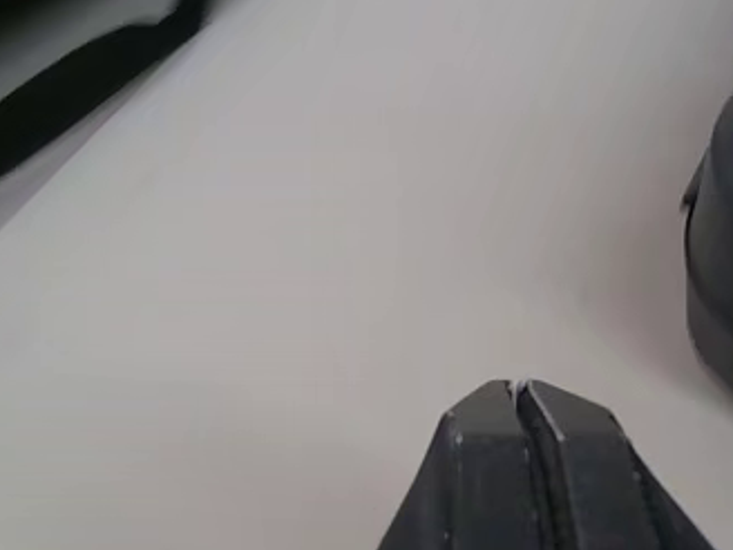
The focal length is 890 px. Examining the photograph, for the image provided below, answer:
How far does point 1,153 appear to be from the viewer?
0.926 feet

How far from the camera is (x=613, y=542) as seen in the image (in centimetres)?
6.2

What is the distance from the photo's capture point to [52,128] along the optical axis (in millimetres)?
287

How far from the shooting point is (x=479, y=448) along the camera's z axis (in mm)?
71

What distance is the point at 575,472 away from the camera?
68mm

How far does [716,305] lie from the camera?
0.164 meters

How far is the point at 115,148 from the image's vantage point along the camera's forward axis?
0.277 m

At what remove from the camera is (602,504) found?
6.5cm

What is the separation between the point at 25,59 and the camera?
1.016 feet
